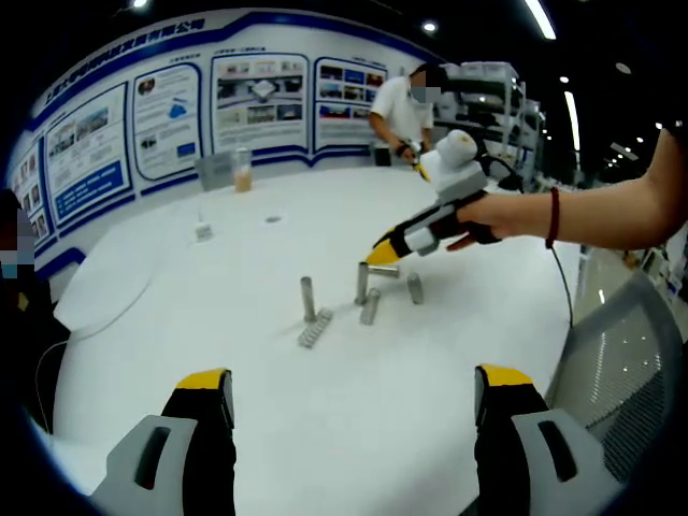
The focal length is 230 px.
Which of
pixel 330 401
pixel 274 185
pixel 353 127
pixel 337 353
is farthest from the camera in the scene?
pixel 353 127

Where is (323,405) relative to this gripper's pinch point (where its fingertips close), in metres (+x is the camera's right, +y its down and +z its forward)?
(-0.027, 0.065, 0.055)

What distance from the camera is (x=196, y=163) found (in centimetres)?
116.5

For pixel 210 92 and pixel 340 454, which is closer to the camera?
pixel 340 454

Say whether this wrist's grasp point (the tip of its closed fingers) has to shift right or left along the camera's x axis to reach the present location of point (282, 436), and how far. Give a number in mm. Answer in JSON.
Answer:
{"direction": "left", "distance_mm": 59}

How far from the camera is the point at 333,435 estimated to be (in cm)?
14.5

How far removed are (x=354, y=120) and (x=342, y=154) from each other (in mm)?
425

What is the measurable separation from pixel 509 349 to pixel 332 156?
250.8 cm

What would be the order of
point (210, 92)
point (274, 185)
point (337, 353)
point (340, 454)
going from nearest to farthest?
1. point (340, 454)
2. point (337, 353)
3. point (274, 185)
4. point (210, 92)

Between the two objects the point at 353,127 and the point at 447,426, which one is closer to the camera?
the point at 447,426

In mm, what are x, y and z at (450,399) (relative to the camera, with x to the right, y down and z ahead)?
(94, 126, 169)

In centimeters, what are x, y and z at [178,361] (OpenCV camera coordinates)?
(-19.2, 11.0, 18.6)

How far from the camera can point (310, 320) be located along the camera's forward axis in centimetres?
25.5

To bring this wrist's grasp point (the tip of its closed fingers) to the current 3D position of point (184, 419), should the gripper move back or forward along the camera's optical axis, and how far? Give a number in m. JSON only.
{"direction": "back", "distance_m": 0.063}

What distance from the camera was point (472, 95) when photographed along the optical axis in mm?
2491

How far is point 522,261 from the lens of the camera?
388mm

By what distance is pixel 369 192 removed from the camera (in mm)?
757

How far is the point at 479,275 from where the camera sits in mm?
341

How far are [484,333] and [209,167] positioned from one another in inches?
67.60

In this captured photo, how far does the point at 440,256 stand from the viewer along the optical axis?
393 millimetres

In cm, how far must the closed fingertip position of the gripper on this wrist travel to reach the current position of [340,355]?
11.0

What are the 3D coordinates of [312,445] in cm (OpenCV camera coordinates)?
(-3.0, 14.4, 13.7)

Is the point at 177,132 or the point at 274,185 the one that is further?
the point at 177,132

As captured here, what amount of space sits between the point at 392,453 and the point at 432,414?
0.166ft

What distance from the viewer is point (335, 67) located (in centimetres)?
173.9

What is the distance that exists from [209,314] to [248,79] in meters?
2.201

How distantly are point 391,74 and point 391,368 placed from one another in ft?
10.221
